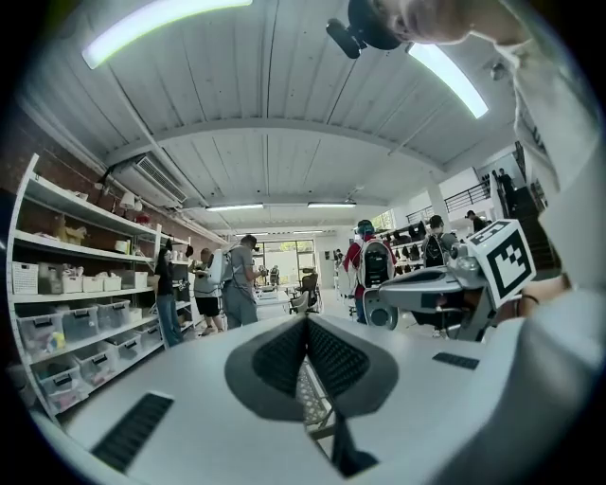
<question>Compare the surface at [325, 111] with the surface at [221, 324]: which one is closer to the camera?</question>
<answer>the surface at [325, 111]</answer>
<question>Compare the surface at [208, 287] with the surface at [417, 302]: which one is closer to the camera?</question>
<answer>the surface at [417, 302]</answer>
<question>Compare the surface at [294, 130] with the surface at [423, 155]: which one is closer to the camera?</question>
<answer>the surface at [294, 130]</answer>
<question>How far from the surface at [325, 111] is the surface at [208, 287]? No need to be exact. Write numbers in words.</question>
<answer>ten feet</answer>
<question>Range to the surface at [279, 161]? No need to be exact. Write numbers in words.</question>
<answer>seven feet</answer>
